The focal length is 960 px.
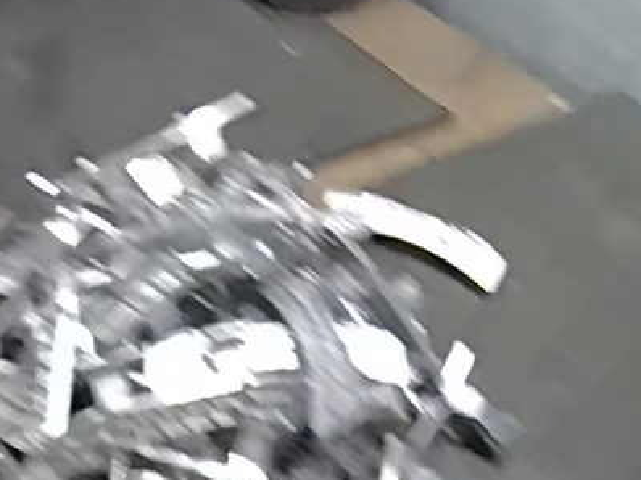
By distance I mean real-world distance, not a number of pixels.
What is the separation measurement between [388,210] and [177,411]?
1.239 ft

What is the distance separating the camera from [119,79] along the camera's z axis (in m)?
1.029

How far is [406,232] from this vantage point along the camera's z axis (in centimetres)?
85.2

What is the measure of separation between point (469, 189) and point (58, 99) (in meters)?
0.430

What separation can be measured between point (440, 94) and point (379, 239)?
32.5 cm

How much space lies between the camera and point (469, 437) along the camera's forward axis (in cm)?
68.1

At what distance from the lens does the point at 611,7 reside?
107.2 centimetres

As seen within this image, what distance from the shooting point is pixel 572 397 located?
2.526 ft

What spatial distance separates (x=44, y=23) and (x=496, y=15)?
0.534m

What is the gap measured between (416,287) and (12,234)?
0.325 metres

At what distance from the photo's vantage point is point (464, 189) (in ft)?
3.071

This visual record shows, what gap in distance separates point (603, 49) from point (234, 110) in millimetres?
568

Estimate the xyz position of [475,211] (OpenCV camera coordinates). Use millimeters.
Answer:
(145, -25, 939)

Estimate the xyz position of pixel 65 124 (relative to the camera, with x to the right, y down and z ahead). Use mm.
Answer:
(-270, -122, 1008)

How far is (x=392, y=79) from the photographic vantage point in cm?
103.3

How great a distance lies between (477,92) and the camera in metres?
1.094

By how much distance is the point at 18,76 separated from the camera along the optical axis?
978 millimetres

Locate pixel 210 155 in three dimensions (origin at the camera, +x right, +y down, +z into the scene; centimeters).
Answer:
(-7.7, -5.9, 67.5)
